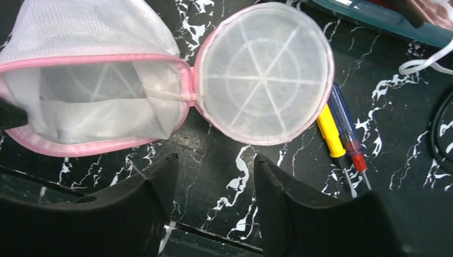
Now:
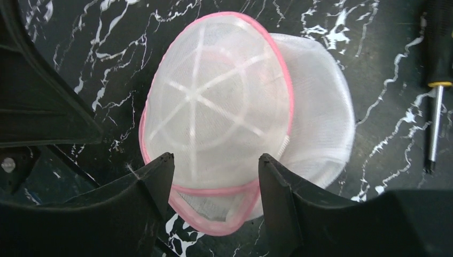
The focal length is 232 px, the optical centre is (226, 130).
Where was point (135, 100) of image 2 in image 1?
hidden
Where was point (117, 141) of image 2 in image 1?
hidden
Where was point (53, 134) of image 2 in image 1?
moved
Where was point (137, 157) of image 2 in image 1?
hidden
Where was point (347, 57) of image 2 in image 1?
[215, 17]
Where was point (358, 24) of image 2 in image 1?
out of view
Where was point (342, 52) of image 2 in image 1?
[211, 14]
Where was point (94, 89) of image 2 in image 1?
out of view
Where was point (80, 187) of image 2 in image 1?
[13, 184]
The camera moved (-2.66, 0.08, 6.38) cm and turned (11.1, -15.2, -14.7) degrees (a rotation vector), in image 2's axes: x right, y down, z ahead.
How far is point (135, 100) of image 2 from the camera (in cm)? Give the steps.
Match in image 1: hidden, so can't triangulate
Estimated depth ≈ 26.7 cm
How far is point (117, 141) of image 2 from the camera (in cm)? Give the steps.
Match in image 1: hidden, so can't triangulate
Estimated depth ≈ 27.0 cm
